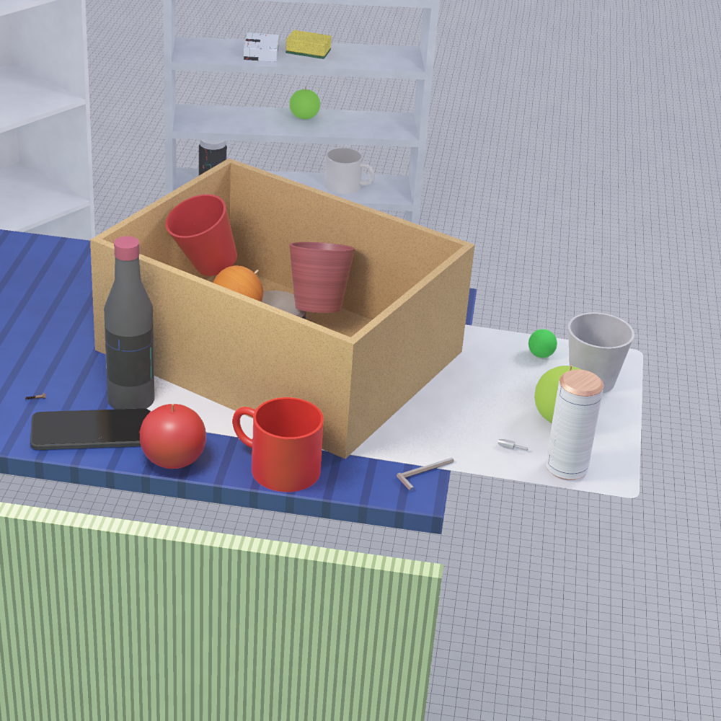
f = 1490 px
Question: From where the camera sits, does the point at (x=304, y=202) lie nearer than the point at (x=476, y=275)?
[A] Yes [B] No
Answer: A

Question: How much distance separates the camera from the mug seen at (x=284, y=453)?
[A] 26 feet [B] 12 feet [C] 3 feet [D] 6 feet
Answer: D

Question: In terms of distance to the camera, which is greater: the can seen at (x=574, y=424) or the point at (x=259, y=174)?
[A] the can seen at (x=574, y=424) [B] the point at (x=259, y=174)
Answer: B

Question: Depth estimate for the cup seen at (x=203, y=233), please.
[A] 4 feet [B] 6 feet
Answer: B

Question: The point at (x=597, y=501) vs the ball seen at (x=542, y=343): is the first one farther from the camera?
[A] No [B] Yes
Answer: B

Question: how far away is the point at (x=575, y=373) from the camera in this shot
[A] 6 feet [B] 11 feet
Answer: A

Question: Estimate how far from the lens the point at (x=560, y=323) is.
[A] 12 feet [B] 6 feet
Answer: A

